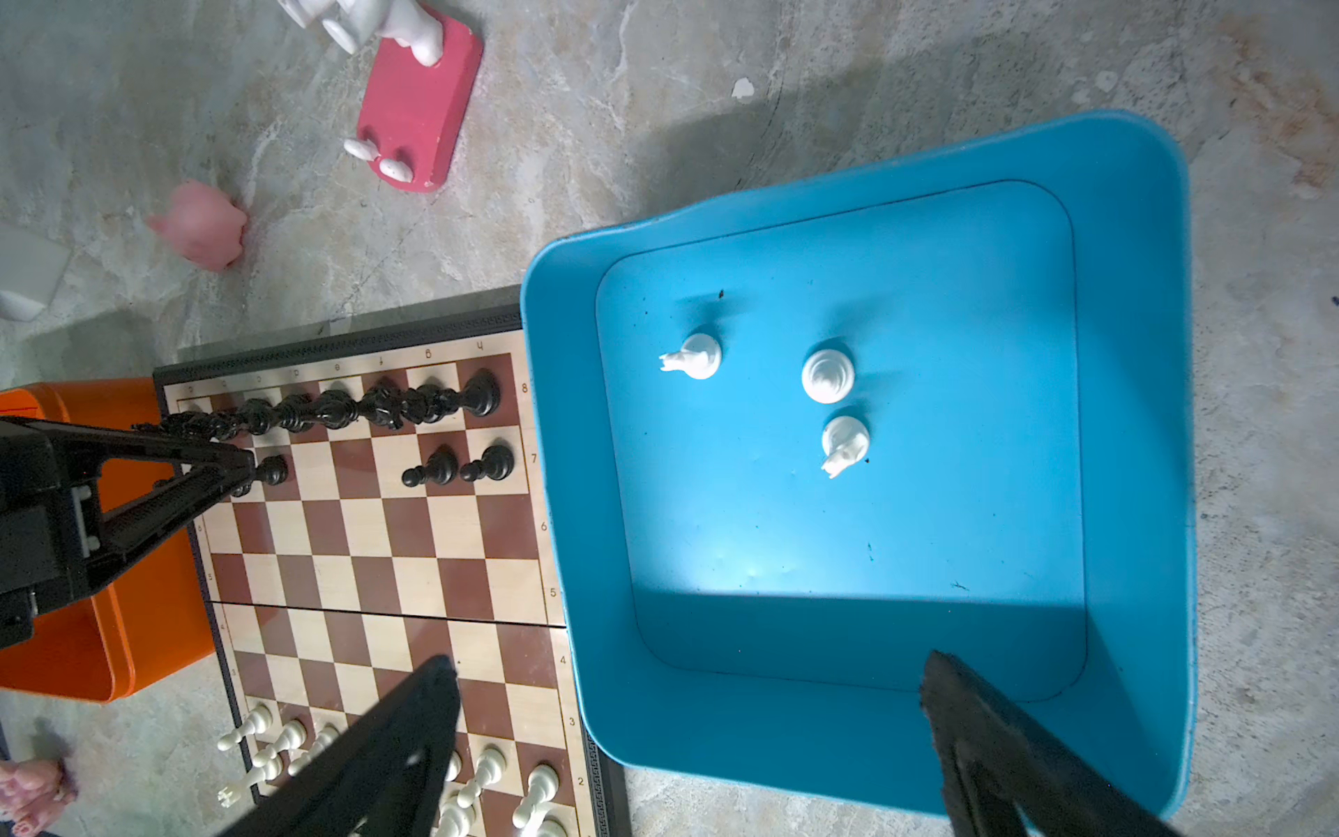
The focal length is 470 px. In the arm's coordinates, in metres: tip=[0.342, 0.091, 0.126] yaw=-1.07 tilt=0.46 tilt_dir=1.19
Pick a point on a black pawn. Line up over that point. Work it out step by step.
Black pawn: at (439, 469)
Going straight down, the gripper lands at: (763, 506)
Error right in the image: about -0.153 m
Error up in the image: about 0.010 m
Image right, in the arm's axes = (cos(yaw), sin(yaw)) = (cos(-1.07), sin(-1.07)) = (0.480, -0.877)
Image up, in the arm's axes = (-sin(yaw), cos(yaw)) = (0.877, 0.480)
Move = error right * image right + error up * image up = -0.153 * (0.480, -0.877) + 0.010 * (0.877, 0.480) = (-0.065, 0.139) m
Target = tip + move = (0.342, 0.091) + (-0.065, 0.139) = (0.277, 0.230) m
Distance to move = sqrt((-0.065)^2 + 0.139^2) = 0.153 m
Already lined up (within 0.02 m)? 0.153 >= 0.02, so no
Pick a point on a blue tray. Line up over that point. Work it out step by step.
Blue tray: at (764, 588)
Going straight down, the gripper lands at: (763, 506)
Error right in the image: about 0.001 m
Error up in the image: about -0.036 m
Image right, in the arm's axes = (cos(yaw), sin(yaw)) = (cos(-1.07), sin(-1.07)) = (0.480, -0.877)
Image up, in the arm's axes = (-sin(yaw), cos(yaw)) = (0.877, 0.480)
Move = error right * image right + error up * image up = 0.001 * (0.480, -0.877) + (-0.036) * (0.877, 0.480) = (-0.031, -0.018) m
Target = tip + move = (0.342, 0.091) + (-0.031, -0.018) = (0.311, 0.073) m
Distance to move = sqrt((-0.031)^2 + (-0.018)^2) = 0.036 m
Already lined up (within 0.02 m)? 0.036 >= 0.02, so no
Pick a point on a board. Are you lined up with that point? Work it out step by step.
Board: at (360, 573)
Going straight down, the gripper lands at: (763, 506)
Error right in the image: about -0.223 m
Error up in the image: about -0.053 m
Image right, in the arm's axes = (cos(yaw), sin(yaw)) = (cos(-1.07), sin(-1.07)) = (0.480, -0.877)
Image up, in the arm's axes = (-sin(yaw), cos(yaw)) = (0.877, 0.480)
Move = error right * image right + error up * image up = -0.223 * (0.480, -0.877) + (-0.053) * (0.877, 0.480) = (-0.154, 0.170) m
Target = tip + move = (0.342, 0.091) + (-0.154, 0.170) = (0.188, 0.261) m
Distance to move = sqrt((-0.154)^2 + 0.170^2) = 0.229 m
Lined up (within 0.02 m)? 0.229 >= 0.02, so no
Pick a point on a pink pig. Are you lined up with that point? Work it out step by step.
Pink pig: at (202, 224)
Going straight down, the gripper lands at: (763, 506)
Error right in the image: about -0.304 m
Error up in the image: about 0.126 m
Image right, in the arm's axes = (cos(yaw), sin(yaw)) = (cos(-1.07), sin(-1.07)) = (0.480, -0.877)
Image up, in the arm's axes = (-sin(yaw), cos(yaw)) = (0.877, 0.480)
Move = error right * image right + error up * image up = -0.304 * (0.480, -0.877) + 0.126 * (0.877, 0.480) = (-0.035, 0.327) m
Target = tip + move = (0.342, 0.091) + (-0.035, 0.327) = (0.307, 0.418) m
Distance to move = sqrt((-0.035)^2 + 0.327^2) = 0.329 m
Lined up (within 0.02 m)? 0.329 >= 0.02, so no
